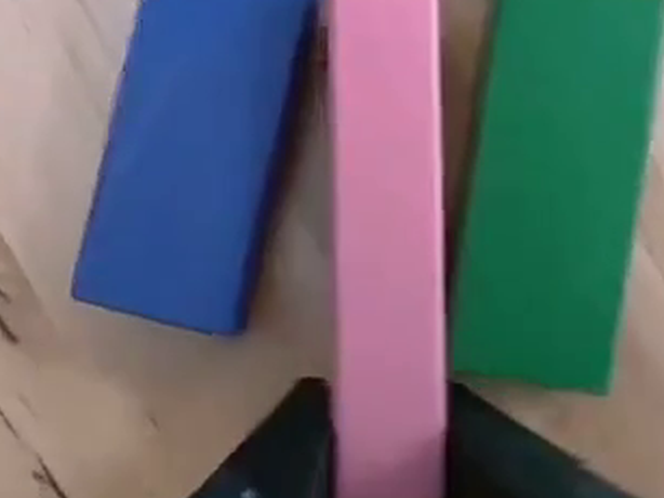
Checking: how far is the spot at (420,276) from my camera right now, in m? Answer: 0.091
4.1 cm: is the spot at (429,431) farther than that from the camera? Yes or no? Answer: Yes
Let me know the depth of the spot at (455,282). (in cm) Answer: 10.0
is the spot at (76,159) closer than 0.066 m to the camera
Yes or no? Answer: No
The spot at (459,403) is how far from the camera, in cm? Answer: 9.6
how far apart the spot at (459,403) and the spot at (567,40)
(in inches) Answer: 2.1
